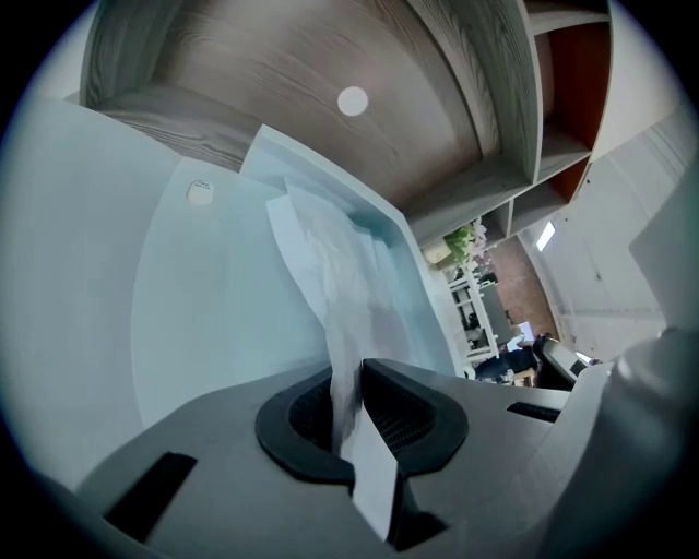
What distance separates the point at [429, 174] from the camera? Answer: 33.9cm
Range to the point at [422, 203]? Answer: 40.7cm
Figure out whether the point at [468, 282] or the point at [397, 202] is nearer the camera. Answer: the point at [397, 202]
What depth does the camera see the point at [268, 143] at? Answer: 10.1cm
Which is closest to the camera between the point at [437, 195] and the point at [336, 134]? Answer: the point at [336, 134]
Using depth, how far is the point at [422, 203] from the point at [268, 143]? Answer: 41.2cm
